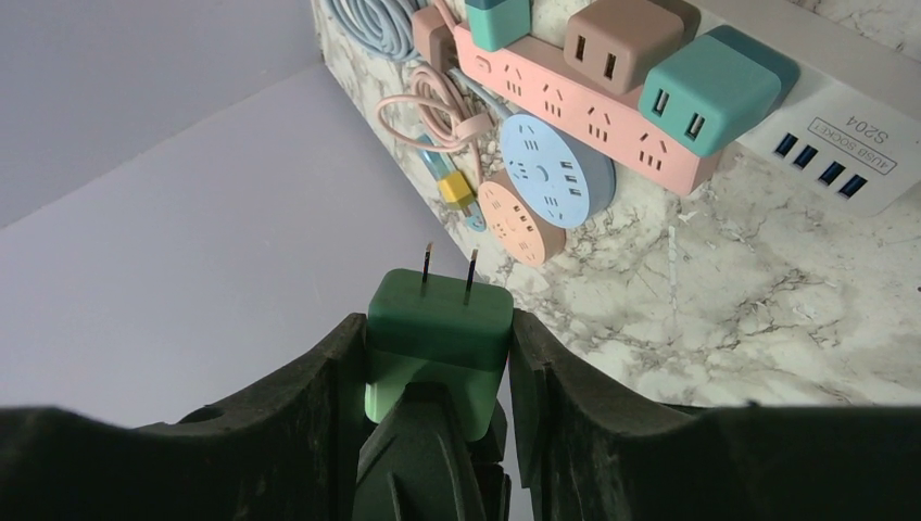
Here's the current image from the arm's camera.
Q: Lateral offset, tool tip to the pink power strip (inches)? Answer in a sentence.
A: My estimate is 3.5 in to the right.
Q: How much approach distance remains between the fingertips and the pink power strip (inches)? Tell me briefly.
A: Around 7.5 in to go.
